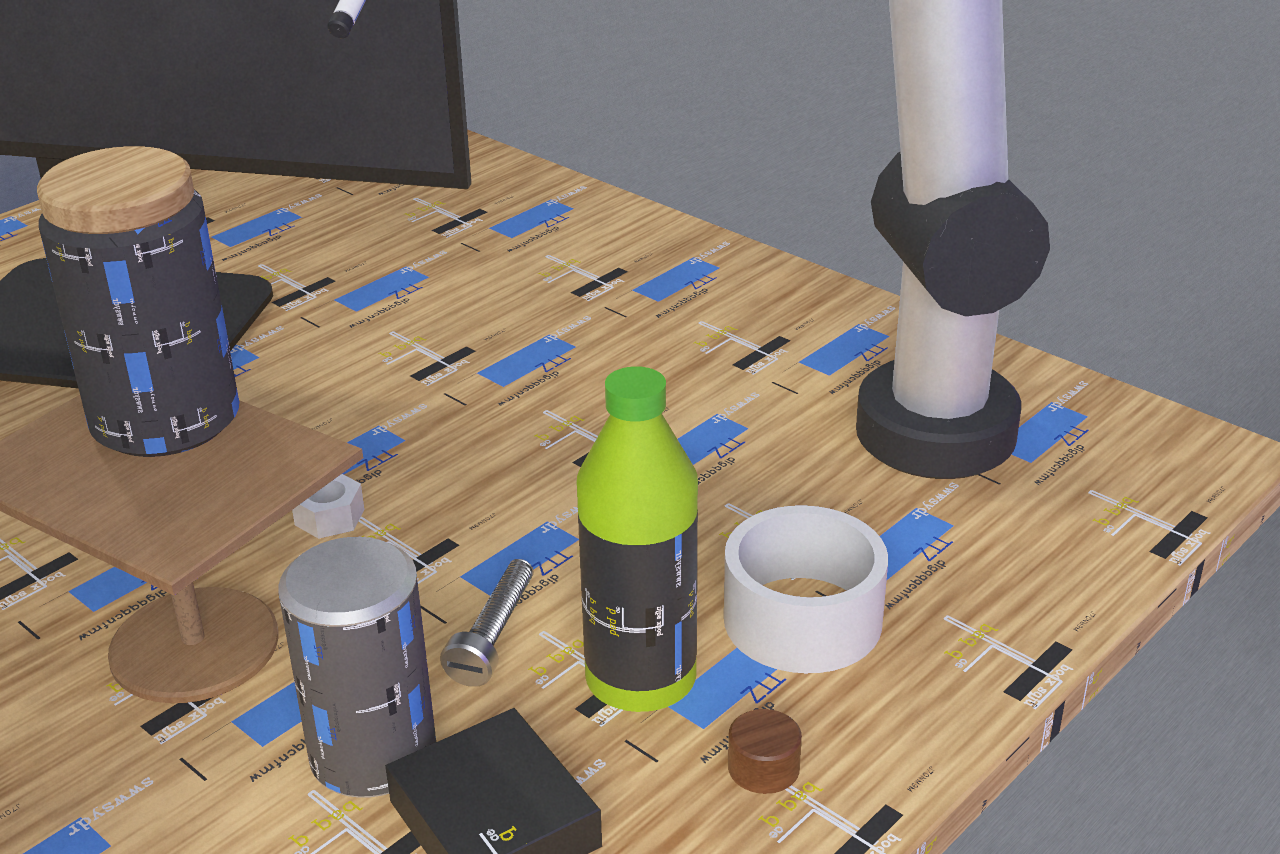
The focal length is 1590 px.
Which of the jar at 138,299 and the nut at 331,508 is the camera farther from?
the nut
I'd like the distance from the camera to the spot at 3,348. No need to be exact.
1170mm
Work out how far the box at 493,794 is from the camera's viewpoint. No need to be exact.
773mm
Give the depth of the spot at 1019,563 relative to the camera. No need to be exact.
960mm
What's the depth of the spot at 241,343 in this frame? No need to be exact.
1190mm
